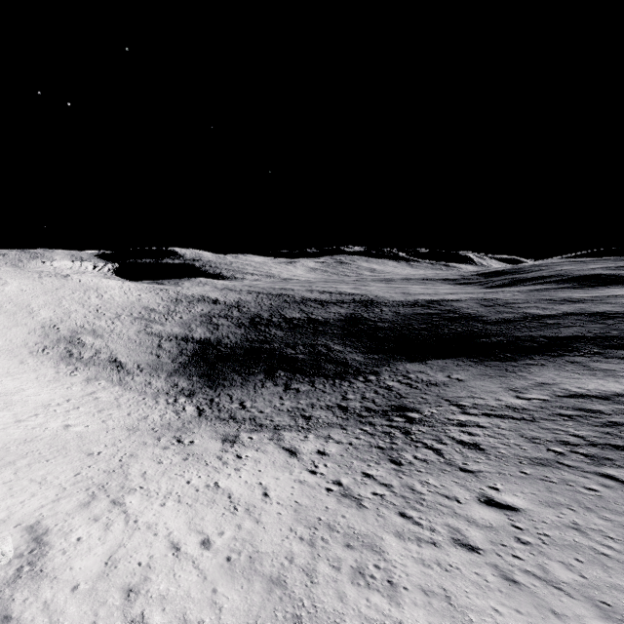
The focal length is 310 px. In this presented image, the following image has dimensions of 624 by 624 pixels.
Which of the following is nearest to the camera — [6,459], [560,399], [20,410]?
[6,459]

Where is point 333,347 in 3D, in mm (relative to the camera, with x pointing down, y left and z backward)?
(5856, -3610, -51344)

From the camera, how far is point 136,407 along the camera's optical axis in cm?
3428

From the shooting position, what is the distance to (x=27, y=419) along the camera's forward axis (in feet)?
84.0

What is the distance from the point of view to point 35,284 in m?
64.7

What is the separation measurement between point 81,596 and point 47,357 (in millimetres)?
48015

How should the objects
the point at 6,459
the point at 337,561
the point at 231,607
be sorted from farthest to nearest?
the point at 6,459 > the point at 337,561 > the point at 231,607

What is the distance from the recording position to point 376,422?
2433cm

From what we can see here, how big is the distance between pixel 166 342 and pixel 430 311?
52403mm

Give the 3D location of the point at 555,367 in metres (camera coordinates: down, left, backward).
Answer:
(5.37, -23.72, -30.42)

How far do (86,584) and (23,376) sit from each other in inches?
1576

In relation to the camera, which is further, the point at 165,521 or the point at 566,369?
the point at 566,369

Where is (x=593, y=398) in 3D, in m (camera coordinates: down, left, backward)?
(6.18, -20.14, -22.34)

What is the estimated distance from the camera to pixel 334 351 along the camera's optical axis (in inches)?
1951

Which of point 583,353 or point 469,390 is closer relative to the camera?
point 469,390

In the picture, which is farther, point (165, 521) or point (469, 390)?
point (469, 390)

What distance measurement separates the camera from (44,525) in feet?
39.2

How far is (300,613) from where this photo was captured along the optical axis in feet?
26.0

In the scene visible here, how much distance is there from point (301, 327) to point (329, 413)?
3730 cm

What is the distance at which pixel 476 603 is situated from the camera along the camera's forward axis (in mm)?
8016

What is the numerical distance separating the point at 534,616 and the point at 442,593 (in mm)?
2075

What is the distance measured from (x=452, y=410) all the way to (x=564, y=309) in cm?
4297

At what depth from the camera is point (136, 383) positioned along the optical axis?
1682 inches
